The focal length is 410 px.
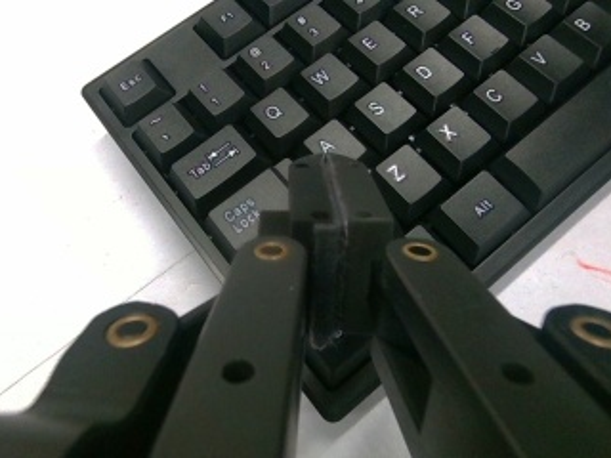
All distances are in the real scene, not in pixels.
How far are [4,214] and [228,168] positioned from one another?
0.279 ft

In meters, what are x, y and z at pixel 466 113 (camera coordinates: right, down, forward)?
(0.047, -0.034, 0.122)

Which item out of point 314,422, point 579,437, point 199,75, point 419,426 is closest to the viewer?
point 579,437

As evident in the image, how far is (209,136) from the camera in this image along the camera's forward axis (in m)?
0.124

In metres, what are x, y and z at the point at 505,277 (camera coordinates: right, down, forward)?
(0.057, 0.014, 0.120)

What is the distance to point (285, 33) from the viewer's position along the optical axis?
13.2 cm

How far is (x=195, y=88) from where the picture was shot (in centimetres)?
12.5

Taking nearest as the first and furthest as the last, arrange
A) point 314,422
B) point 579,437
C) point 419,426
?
point 579,437, point 419,426, point 314,422

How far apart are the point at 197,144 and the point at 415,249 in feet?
0.249

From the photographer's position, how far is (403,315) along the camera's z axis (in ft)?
0.217

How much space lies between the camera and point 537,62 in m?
0.121

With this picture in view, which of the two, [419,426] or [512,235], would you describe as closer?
[419,426]

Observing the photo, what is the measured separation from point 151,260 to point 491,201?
10.0cm

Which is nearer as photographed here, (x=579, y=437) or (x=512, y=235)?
(x=579, y=437)

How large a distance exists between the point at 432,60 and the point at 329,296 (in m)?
0.083

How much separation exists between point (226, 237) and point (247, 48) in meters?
0.063

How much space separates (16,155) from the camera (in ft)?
0.478

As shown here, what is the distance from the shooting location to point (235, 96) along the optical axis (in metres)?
0.123

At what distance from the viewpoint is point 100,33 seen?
164 millimetres

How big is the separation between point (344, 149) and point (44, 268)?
0.102 meters

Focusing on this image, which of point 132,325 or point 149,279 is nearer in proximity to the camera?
point 132,325

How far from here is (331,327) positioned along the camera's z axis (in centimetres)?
8.4

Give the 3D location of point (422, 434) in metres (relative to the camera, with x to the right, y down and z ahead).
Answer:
(0.018, 0.031, 0.063)
